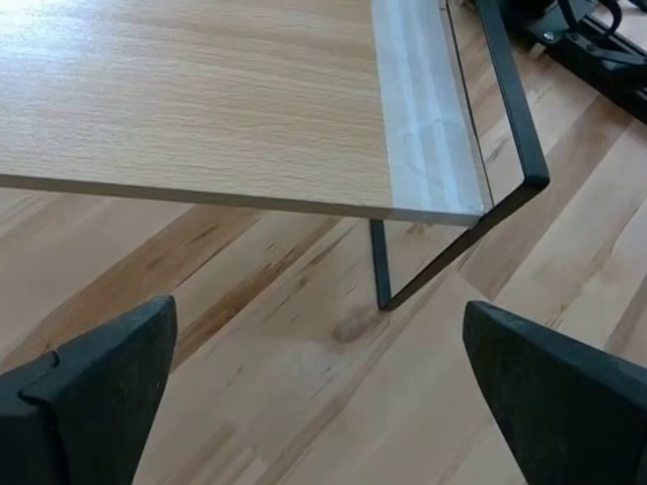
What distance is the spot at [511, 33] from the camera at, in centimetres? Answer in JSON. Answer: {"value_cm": 51.4}
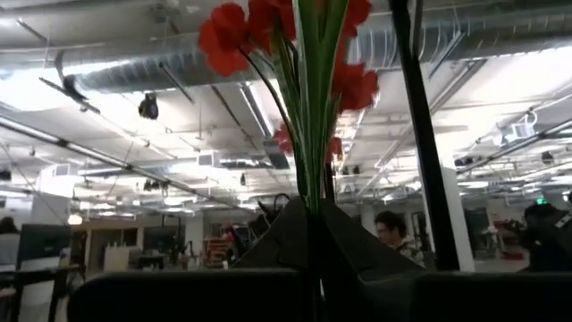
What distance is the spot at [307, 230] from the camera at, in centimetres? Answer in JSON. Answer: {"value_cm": 7.9}
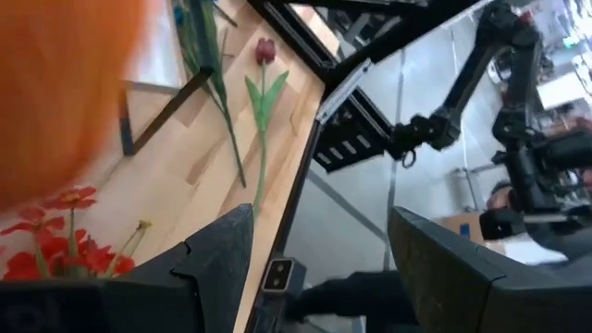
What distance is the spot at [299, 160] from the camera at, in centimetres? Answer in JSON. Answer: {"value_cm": 52.0}
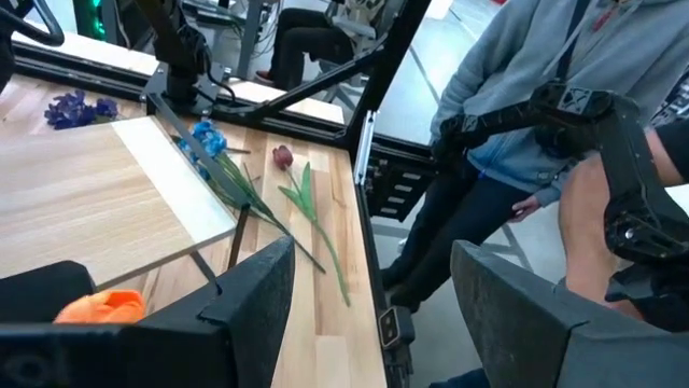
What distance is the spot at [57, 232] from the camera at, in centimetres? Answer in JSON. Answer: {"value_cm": 29.3}
